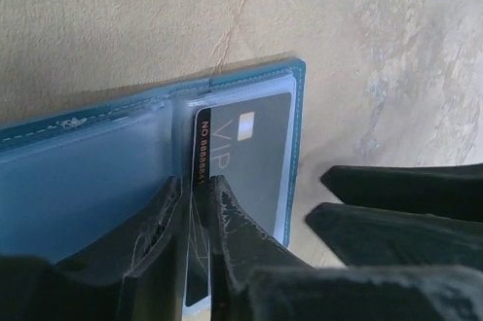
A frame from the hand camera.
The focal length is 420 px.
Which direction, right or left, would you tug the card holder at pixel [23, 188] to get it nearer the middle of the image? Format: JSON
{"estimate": "right"}
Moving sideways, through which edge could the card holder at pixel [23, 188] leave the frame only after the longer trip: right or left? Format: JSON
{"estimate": "right"}
